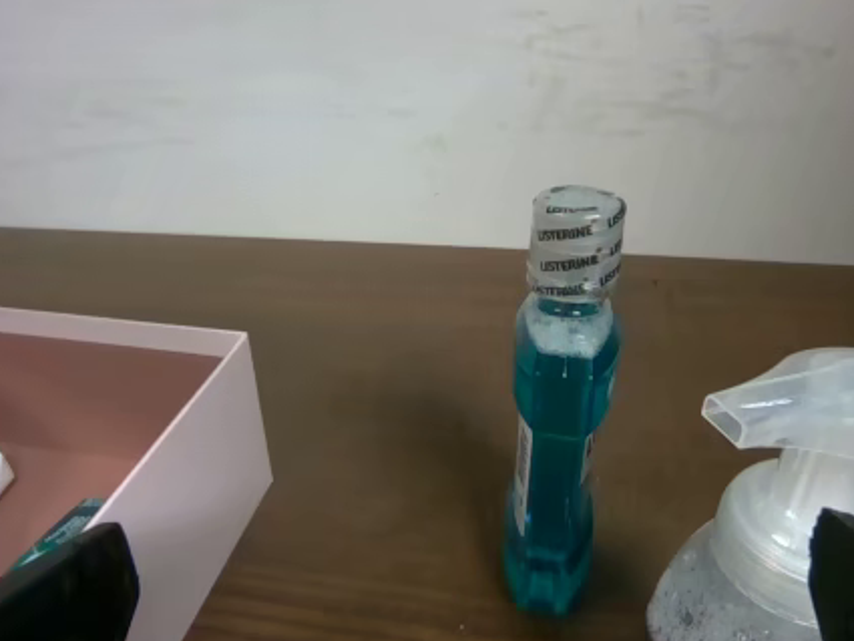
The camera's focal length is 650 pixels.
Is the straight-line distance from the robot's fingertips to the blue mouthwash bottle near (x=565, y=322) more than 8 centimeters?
yep
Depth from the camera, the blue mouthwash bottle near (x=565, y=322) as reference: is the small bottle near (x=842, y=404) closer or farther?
closer
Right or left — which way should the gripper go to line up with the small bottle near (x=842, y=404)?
right
